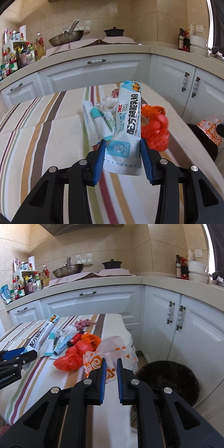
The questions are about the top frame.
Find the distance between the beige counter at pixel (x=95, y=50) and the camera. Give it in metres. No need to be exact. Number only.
0.56
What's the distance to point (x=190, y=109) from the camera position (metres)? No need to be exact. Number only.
0.49
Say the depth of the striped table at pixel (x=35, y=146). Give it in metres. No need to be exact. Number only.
0.20
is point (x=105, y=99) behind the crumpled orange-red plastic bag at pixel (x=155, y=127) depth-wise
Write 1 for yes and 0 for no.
1
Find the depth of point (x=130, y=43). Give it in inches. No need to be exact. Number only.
25
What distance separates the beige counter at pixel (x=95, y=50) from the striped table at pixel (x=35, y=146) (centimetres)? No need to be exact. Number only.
59
